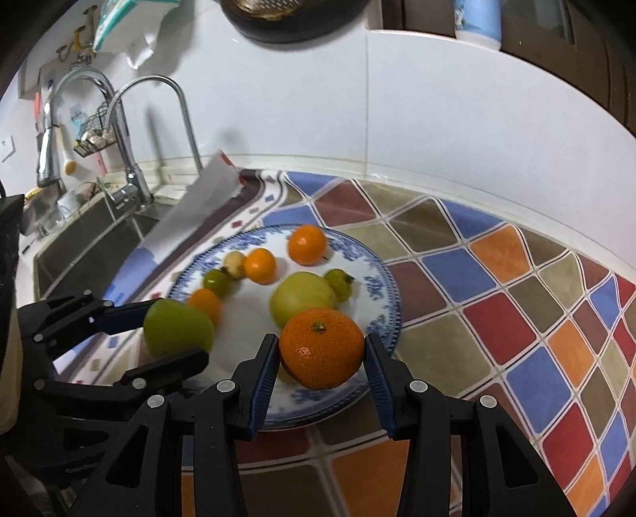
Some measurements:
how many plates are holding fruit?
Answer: just one
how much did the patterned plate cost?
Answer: can't tell from the photo
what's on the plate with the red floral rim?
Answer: the rim is blue, and it's holding fruit
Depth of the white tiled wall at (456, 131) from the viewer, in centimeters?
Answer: 21.8
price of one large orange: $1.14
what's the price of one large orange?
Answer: one large orange costs $1.14.
